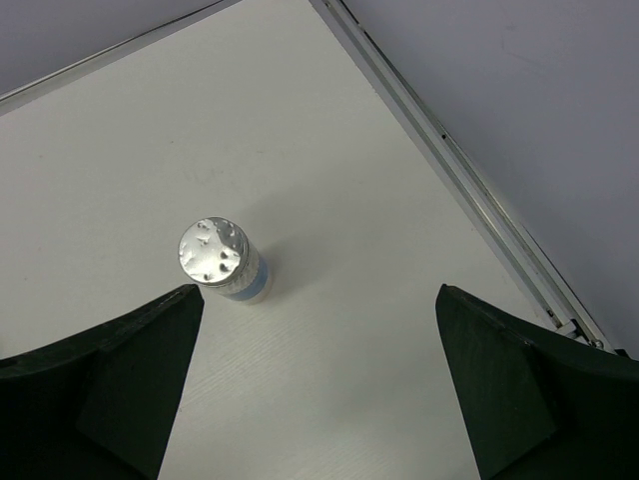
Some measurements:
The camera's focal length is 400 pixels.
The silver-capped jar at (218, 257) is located 18.9 centimetres from the end effector's fingertips.
